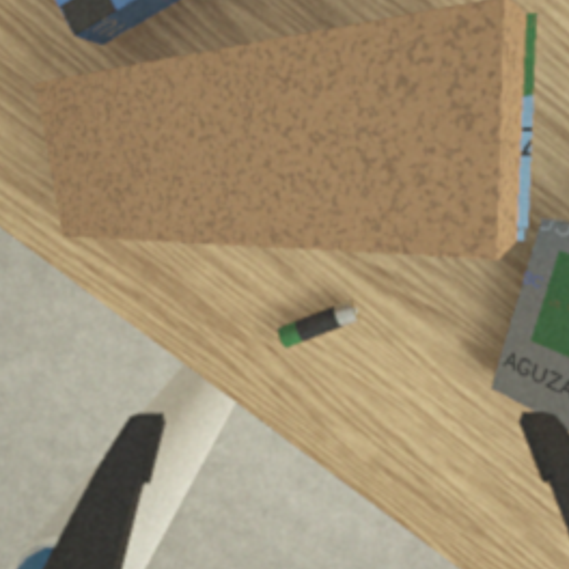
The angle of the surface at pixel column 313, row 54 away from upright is 67°.
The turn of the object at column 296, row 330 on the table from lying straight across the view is 25°.
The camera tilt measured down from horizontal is 72°.
